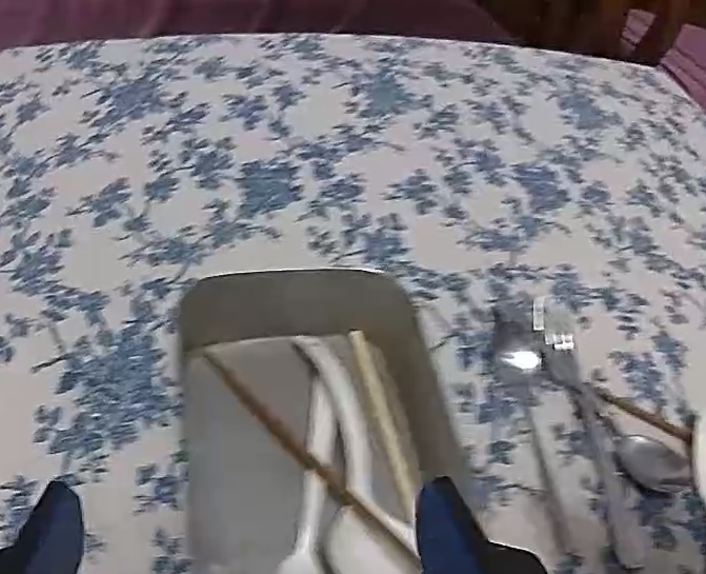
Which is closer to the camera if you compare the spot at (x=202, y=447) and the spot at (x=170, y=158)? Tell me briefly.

Should be the spot at (x=202, y=447).

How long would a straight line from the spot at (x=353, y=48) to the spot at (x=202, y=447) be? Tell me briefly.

It's about 49.2 cm.

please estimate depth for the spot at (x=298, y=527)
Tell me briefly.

29.4 cm, roughly.

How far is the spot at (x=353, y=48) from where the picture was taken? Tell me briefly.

The depth is 66.4 cm.

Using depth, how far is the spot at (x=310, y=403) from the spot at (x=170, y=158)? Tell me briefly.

Straight line: 24.3 cm.

